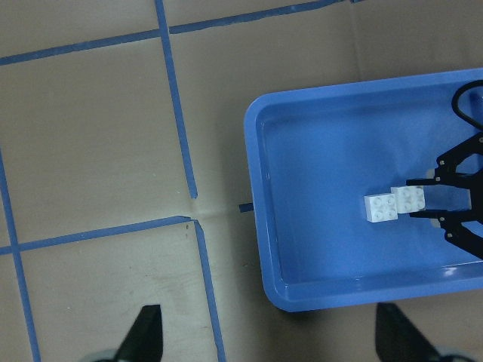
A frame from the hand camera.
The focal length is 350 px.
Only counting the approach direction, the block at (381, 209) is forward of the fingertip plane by 11 in.
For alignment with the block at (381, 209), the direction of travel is right.
